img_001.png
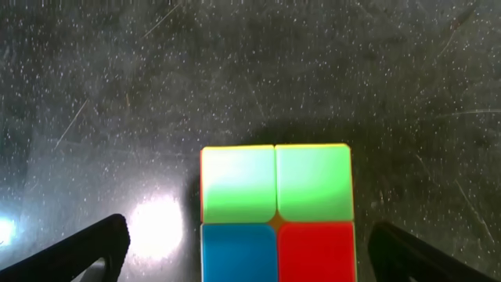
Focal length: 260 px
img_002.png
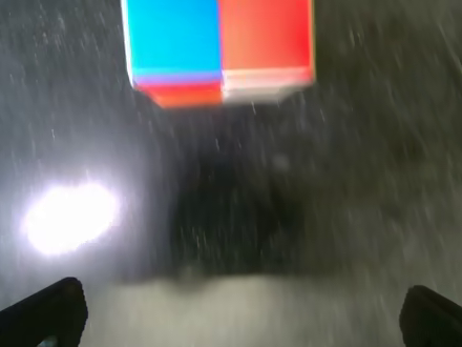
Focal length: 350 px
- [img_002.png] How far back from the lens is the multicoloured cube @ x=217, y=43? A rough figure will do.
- around 9 cm
